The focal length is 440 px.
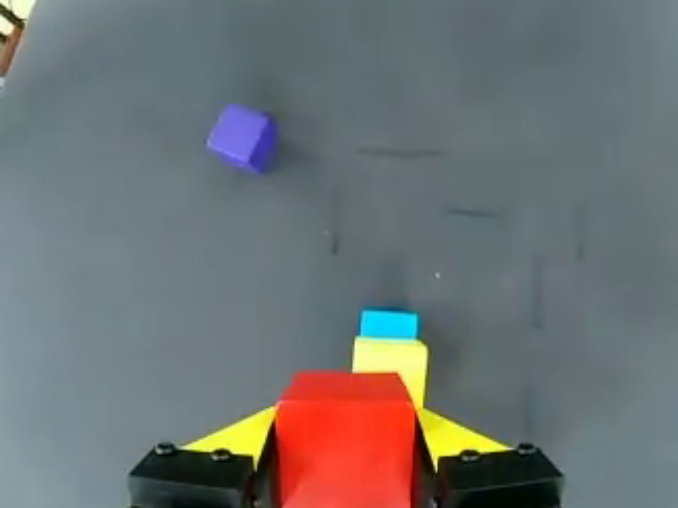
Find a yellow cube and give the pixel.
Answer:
(390, 361)

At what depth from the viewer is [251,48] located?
11.37 inches

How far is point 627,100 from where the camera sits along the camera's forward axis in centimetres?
26.6

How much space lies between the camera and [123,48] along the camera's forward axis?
11.74 inches

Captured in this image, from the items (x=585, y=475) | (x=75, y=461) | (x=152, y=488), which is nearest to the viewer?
(x=152, y=488)

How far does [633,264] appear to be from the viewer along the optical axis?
0.837 feet

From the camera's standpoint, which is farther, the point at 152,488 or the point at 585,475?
the point at 585,475

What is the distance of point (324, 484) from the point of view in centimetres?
8.9

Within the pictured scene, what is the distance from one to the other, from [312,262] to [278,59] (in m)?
0.15

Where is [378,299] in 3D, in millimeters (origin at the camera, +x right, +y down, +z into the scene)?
(24, 28, 266)

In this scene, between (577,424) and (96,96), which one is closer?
(577,424)

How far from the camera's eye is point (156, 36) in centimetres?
29.7

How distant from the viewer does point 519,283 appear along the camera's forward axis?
0.26 m

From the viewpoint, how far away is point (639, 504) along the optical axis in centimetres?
23.5

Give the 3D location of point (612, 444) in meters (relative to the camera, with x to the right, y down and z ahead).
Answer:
(0.191, 0.135, 0.243)

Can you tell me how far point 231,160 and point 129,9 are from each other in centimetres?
18.5

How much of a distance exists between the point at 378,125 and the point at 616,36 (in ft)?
0.72

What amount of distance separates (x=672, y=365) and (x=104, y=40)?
51.8cm
